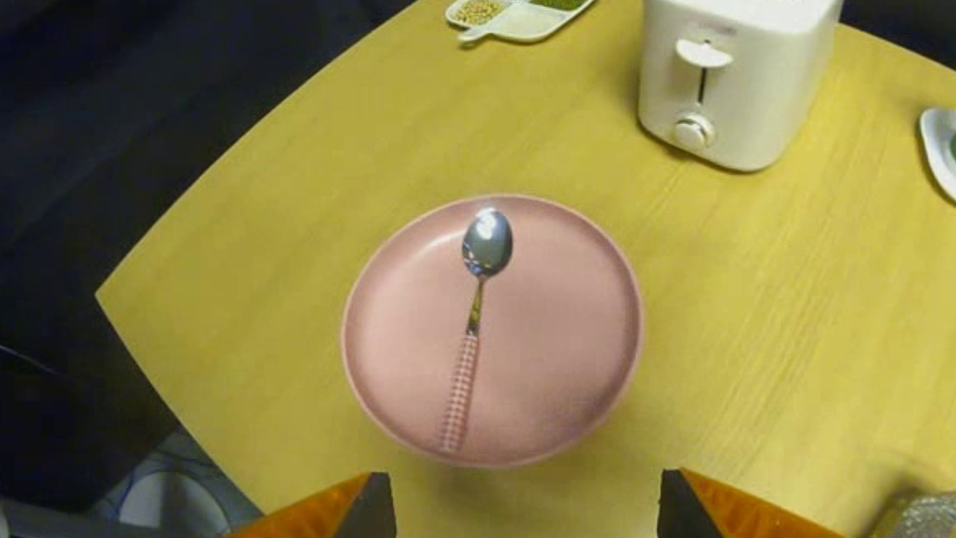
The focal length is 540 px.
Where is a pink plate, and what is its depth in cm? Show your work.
Pixel: (568, 353)
Opposite edges: (340, 331), (643, 331)
Size in pixels = 643 - 340 = 303 px
True size ≈ 20.5 cm
Depth = focal length × true size / size in pixels = 540 × 20.5 / 303 = 36.5 cm
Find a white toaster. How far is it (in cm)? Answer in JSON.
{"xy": [742, 51], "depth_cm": 30.2}
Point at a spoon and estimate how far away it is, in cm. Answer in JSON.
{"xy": [473, 320], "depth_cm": 36.5}
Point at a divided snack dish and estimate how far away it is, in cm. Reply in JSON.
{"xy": [520, 4], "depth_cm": 58.7}
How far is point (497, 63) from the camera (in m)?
0.54
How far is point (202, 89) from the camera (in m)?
0.80
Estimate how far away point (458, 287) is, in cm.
38.1
